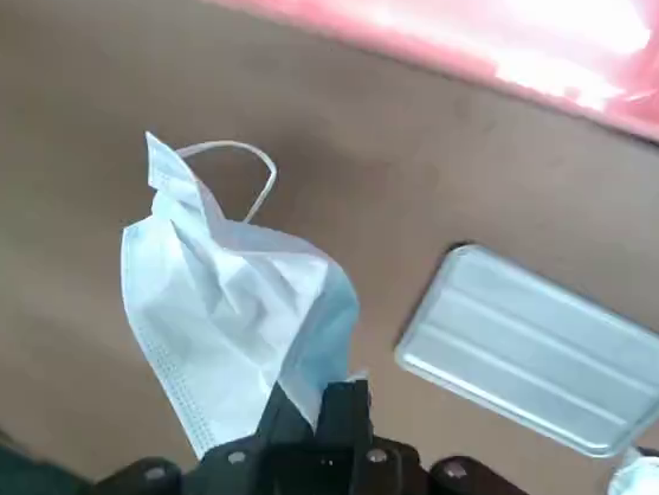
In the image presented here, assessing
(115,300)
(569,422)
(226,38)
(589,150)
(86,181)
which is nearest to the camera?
(589,150)

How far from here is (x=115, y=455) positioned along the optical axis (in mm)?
700

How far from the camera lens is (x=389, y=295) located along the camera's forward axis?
441 millimetres

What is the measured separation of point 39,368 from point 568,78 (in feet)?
2.44

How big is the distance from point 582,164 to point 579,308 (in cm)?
12.7

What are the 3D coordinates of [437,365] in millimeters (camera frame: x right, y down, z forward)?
(109, 119, 454)

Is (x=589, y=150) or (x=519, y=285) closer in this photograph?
(x=589, y=150)

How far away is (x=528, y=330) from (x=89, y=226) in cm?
47.9

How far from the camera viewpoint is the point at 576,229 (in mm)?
363

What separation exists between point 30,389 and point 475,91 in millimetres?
740

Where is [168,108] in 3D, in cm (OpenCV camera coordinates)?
(-14.9, -12.9, 43.6)

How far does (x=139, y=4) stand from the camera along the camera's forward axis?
406mm

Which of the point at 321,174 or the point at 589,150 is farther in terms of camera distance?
the point at 321,174

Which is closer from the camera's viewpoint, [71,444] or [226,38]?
[226,38]

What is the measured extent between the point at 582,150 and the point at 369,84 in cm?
17.3

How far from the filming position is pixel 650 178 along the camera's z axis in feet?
1.09

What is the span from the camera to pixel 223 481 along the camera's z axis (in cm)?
9.6

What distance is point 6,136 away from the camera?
1.681 feet

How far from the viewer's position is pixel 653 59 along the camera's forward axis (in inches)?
11.95

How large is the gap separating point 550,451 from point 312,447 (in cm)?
44.4

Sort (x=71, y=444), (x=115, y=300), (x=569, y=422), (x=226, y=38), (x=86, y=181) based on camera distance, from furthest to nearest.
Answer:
(x=71, y=444), (x=115, y=300), (x=86, y=181), (x=569, y=422), (x=226, y=38)

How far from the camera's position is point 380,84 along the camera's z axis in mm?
368

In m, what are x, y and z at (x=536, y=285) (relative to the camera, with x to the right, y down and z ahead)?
(0.181, 0.034, 0.390)
